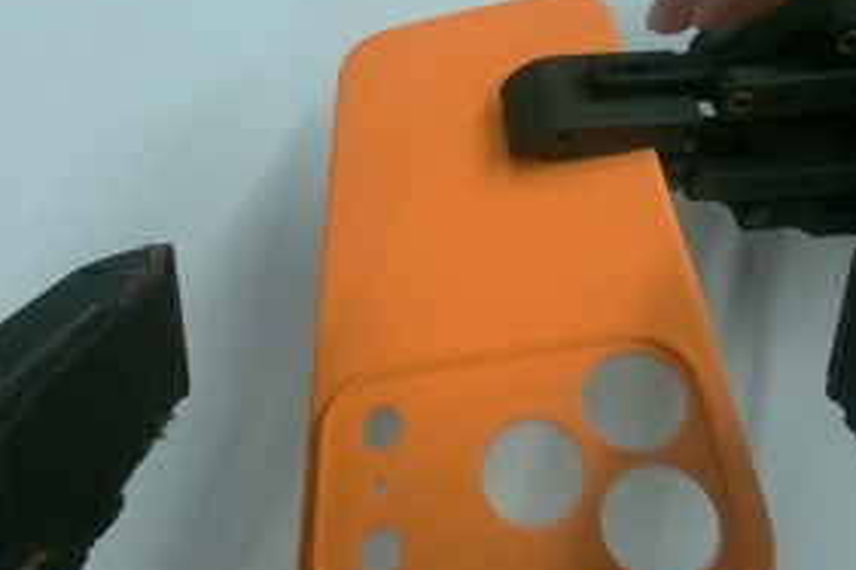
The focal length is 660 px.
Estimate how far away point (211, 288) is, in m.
0.226
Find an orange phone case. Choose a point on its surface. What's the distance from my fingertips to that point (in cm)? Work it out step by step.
Where the fingertips would meet: pixel (504, 270), depth ≈ 11.4 cm
Orange phone case: pixel (507, 272), depth ≈ 12.7 cm
Ahead = object depth − fingertip depth = 12.7 − 11.4 = 1.3 cm
Right of the fingertips ≈ 0.2 cm
Down from the fingertips ≈ 0.1 cm
Distance = √(ahead² + right² + down²) = √(1.3² + 0.2² + 0.1²) = 1.3 cm
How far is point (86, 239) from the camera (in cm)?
22.9
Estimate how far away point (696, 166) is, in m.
0.159
